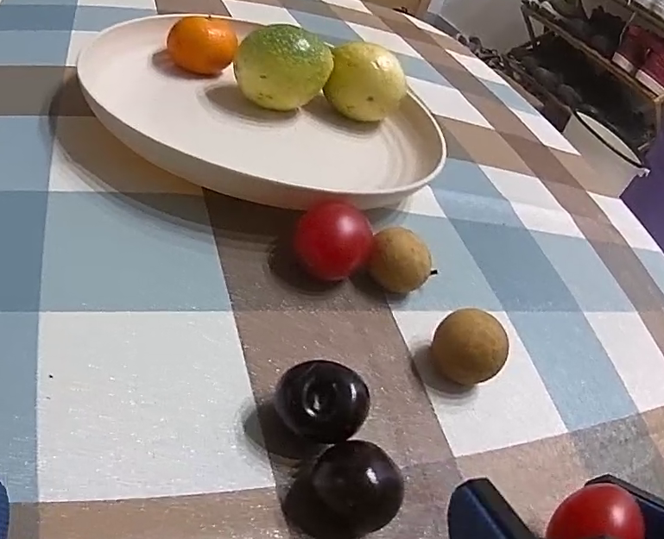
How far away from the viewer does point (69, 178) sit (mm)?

approx. 194mm

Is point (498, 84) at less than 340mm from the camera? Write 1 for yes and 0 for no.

0

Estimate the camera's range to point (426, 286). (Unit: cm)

approx. 22.6cm

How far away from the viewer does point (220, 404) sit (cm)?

approx. 14.8cm

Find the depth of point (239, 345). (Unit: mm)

approx. 166mm

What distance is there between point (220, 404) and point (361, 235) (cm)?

approx. 8.2cm

